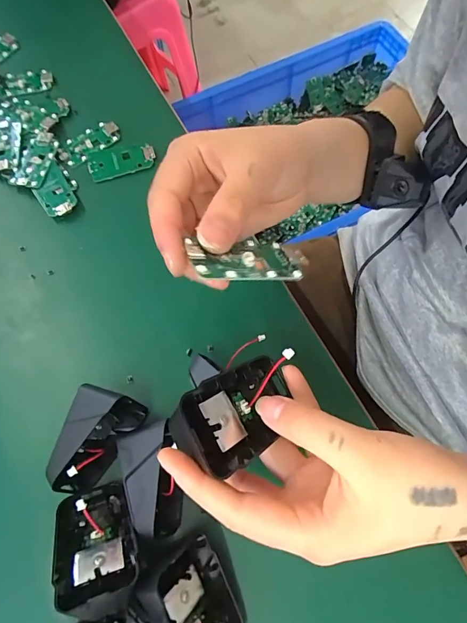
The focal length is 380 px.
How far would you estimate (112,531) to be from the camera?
255 millimetres

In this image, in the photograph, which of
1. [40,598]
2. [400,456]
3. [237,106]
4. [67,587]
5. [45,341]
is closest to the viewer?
[400,456]

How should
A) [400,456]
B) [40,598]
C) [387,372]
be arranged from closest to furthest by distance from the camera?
[400,456]
[40,598]
[387,372]

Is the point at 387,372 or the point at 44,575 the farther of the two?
the point at 387,372

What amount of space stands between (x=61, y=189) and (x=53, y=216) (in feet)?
0.10

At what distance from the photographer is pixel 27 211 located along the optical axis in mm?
354

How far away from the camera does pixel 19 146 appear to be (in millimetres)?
374

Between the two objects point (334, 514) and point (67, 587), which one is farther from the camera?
point (67, 587)

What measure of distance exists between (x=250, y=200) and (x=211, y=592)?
237mm

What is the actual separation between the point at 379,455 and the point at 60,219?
321 millimetres

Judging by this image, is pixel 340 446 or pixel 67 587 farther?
pixel 67 587

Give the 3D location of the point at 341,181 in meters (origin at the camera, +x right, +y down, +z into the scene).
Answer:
(0.078, -0.094, 0.275)

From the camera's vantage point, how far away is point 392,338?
1.170 feet

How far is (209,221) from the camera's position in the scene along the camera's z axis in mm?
180

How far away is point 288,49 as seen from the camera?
164.9cm

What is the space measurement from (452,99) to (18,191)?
0.36 meters

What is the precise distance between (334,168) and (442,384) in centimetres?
21.3

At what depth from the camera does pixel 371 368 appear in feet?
1.23

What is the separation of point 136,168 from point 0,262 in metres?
0.15

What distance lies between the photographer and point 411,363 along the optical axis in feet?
1.12

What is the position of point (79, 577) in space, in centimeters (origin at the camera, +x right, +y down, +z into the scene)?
(-8.8, 15.3, 22.4)

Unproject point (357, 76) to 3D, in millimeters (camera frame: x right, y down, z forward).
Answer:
(273, -518, 839)

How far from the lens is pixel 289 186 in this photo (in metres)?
0.22
